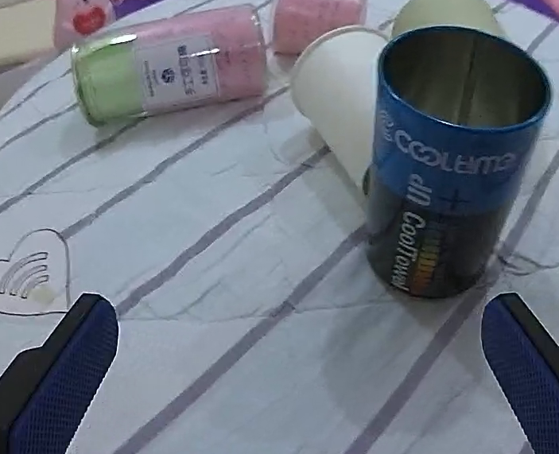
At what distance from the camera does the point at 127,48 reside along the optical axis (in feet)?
0.986

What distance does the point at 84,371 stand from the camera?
0.096 meters

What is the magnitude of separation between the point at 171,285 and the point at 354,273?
3.55 inches

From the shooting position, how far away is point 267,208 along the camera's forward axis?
27.1 cm

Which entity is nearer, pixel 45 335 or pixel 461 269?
pixel 461 269

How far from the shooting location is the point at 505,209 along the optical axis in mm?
181

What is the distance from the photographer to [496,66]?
176 mm

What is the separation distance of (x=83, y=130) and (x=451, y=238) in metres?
0.274

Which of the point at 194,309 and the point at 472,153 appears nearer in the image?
the point at 472,153

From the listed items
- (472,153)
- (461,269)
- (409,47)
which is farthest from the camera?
(461,269)

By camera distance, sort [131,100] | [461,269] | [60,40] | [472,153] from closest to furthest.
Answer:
[472,153] → [461,269] → [131,100] → [60,40]

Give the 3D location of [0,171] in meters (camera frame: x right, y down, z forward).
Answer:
(-0.206, -0.035, 0.318)

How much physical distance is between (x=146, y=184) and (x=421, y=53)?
0.599 feet

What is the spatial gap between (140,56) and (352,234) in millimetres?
179

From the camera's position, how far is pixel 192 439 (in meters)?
0.187

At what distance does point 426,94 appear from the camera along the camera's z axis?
19.5cm

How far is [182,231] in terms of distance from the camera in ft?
0.867

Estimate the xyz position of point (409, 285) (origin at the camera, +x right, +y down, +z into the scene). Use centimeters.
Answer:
(5.9, 2.8, 21.8)

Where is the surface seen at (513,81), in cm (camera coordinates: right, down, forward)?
(9.3, -5.6, 17.3)

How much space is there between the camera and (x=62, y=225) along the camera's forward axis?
275mm

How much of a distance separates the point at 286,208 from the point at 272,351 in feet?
0.287

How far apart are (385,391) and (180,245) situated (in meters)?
0.130

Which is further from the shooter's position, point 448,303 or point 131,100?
point 131,100
